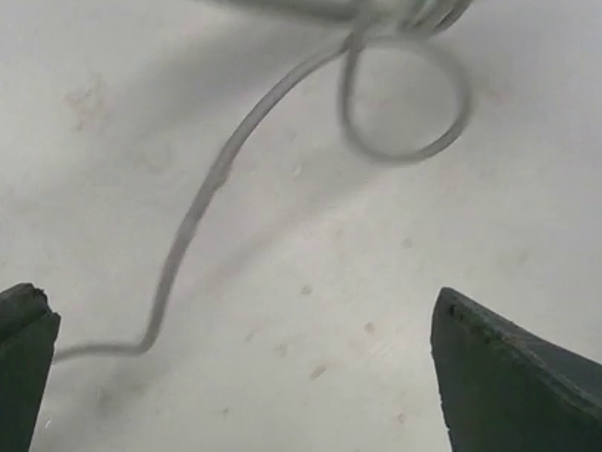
The camera sees the surface at [64, 28] at a depth of 0.353 m.
From where the picture was taken, the surface at [577, 308] is about 0.437 m away.
The picture puts the surface at [405, 246] at a depth of 0.397 m.
Checking the surface at [196, 308] against the surface at [365, 234], the one with less depth is the surface at [196, 308].
